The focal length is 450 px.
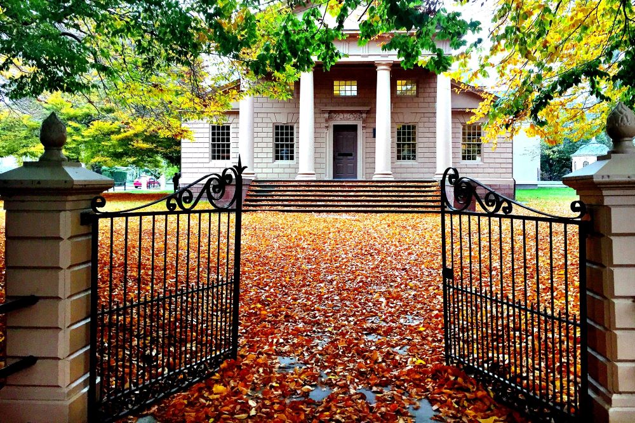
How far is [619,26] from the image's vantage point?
700 centimetres

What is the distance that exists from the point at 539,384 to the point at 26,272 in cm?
379

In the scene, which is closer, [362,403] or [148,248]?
[362,403]

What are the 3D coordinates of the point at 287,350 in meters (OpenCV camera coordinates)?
(-0.32, 1.49, 4.85)

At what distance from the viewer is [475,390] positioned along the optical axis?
3.86 metres

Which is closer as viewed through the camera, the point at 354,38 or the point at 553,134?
the point at 553,134

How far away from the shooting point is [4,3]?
538 cm

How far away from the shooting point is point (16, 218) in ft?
9.95

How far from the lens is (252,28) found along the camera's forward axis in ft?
22.3

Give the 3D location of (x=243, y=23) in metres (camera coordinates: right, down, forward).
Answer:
(-1.18, -3.01, 7.27)

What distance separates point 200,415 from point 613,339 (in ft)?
9.53

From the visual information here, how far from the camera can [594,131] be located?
10688 mm

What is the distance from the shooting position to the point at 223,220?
54.4ft

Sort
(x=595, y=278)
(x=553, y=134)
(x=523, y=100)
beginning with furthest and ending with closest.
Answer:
(x=553, y=134) → (x=523, y=100) → (x=595, y=278)

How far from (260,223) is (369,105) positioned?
11.6 m

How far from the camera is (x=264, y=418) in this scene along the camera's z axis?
3.39 m

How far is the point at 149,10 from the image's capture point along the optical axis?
21.2 ft

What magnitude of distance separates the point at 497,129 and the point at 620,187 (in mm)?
7904

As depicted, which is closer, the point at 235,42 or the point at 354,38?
the point at 235,42

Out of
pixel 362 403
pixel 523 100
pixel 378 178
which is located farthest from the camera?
pixel 378 178

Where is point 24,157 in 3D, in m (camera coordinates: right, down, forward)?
(-16.41, -3.01, 25.47)

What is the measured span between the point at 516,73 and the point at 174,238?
949 cm

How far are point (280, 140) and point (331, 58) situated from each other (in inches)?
713
